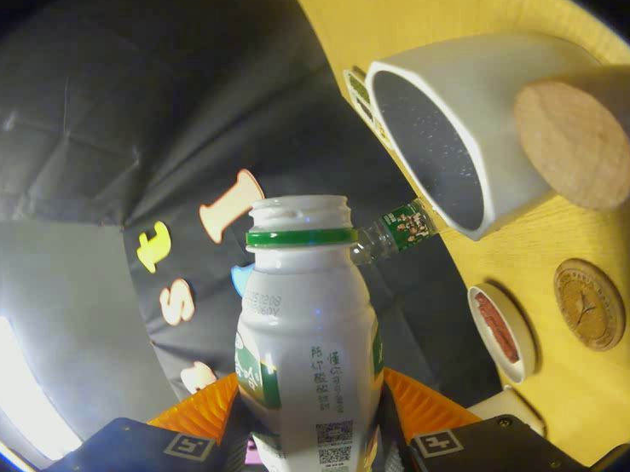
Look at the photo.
Q: Is the separation between point x=90, y=274 and the camera under 30 inches? Reply YES or NO.
A: NO
Q: Determine whether point x=407, y=334 is positioned at a distance of less than 18 inches from the camera. Reply YES or NO.
A: NO
Q: please estimate depth for point x=371, y=206
Roughly is fine.
A: about 31 inches
Q: How far away from the viewer does point x=162, y=297 sit? Roughly is fine.
A: about 45 inches
Q: Find the distance between point x=133, y=188 and the camera. Roughly is fine.
A: about 47 inches
Q: Distance from point x=90, y=274 to point x=133, y=188? Roughly is fine.
A: about 25 inches
